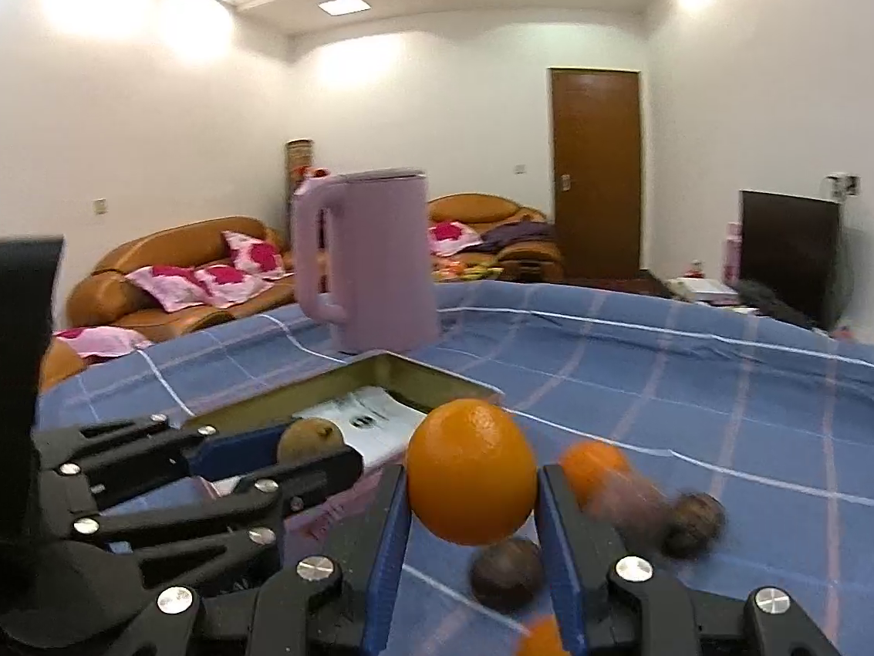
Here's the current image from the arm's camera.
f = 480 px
If I tell you to grab whichever is farther right in the image, which do you take, the orange near (470, 463) or the television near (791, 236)?
(A) the television
(B) the orange

(A)

Working up from the photo's lower edge, would the pink kettle be met later than the orange near (470, 463)?
(A) no
(B) yes

(B)

If this photo were printed on thin paper and viewed from the front, which side would the television be on, left or right?
(A) right
(B) left

(A)

If the orange near (470, 463) were perfectly sharp in this shot, would any blur on the pink kettle come from it being behind the focus or in front of the focus?
(A) behind the focus
(B) in front of the focus

(A)

